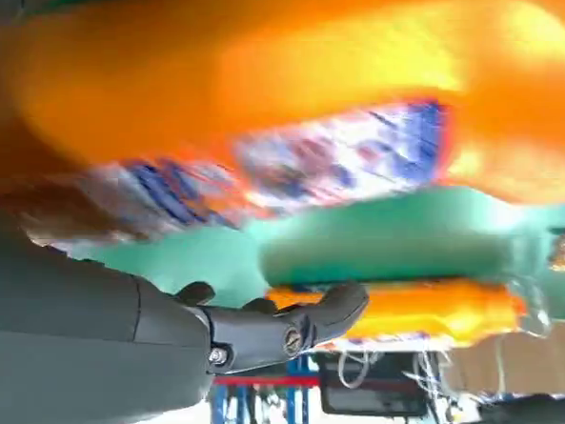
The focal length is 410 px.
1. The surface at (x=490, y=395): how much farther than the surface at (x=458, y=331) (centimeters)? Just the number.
23.8
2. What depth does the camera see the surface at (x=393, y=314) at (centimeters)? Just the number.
43.7
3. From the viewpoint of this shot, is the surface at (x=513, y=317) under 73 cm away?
yes
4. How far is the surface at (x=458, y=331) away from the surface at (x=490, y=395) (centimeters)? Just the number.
32.8
